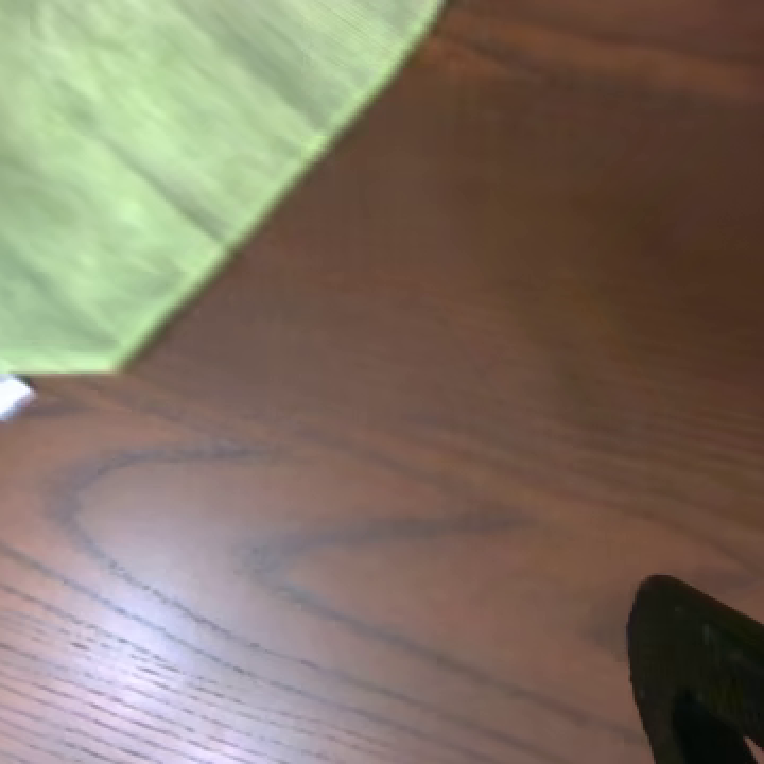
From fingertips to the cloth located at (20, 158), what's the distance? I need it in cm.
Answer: approx. 30.5 cm
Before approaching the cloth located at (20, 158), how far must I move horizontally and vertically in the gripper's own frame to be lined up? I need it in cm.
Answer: left 13.4 cm / up 3.1 cm
